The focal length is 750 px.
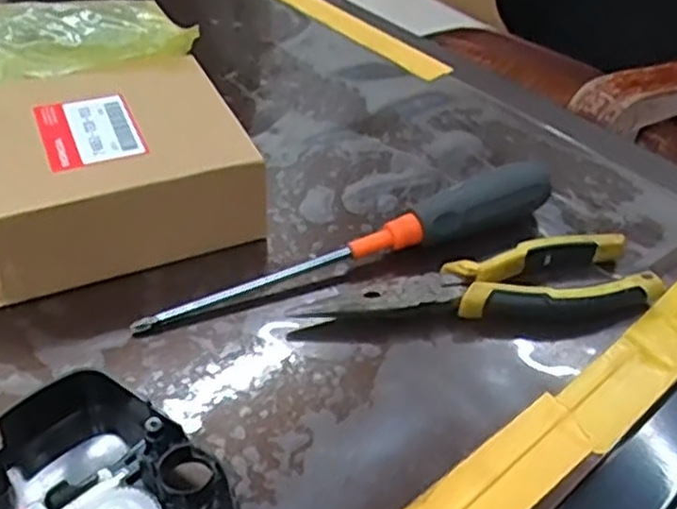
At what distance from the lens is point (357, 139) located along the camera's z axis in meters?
0.534

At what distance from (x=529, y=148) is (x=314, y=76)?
18.2 cm

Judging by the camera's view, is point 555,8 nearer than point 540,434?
No

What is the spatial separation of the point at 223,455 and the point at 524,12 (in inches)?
53.64

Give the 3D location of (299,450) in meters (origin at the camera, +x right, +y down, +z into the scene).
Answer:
(-0.017, 0.088, 0.337)

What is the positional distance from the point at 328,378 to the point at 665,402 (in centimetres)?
16.7

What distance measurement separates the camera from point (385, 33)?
25.78 inches

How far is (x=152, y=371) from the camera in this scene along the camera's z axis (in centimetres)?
36.8

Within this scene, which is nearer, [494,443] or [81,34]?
[494,443]

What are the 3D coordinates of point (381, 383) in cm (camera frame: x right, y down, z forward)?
(2.1, 6.3, 36.6)

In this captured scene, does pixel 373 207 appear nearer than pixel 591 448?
No

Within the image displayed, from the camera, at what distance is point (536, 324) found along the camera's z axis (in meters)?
0.397

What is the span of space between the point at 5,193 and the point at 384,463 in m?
0.228

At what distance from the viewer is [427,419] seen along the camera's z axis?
35.2 centimetres

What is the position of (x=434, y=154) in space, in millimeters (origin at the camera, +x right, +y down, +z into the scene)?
(66, -69, 522)

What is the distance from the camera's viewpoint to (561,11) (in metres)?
1.447

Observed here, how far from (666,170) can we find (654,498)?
10.03 inches

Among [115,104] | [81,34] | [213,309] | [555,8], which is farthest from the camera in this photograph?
[555,8]

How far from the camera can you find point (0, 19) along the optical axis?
55.4cm

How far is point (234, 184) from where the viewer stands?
41.3 cm

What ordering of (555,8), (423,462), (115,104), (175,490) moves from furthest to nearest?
(555,8) > (115,104) > (423,462) > (175,490)

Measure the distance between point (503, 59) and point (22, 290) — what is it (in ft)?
3.671

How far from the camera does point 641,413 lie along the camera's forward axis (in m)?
0.363
